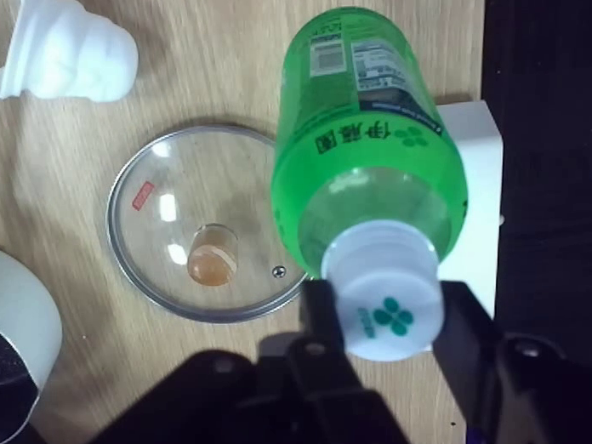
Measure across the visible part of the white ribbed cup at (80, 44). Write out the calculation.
Actual span ~ 7.4 cm
Opposite edges: (13, 32), (138, 56)
Span in the image = sqrt((138 - 13)**2 + (56 - 32)**2) = 127 px
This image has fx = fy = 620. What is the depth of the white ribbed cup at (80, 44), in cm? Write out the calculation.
Depth = focal length * actual span / span in the image = 620 * 7.4 / 127 = 36.1 cm
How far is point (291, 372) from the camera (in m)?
0.12
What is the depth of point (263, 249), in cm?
49.4
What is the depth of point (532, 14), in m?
1.16
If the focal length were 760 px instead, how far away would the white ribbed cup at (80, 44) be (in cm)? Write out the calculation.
Depth = focal length * actual span / span in the image = 760 * 7.4 / 127 = 44.3 cm
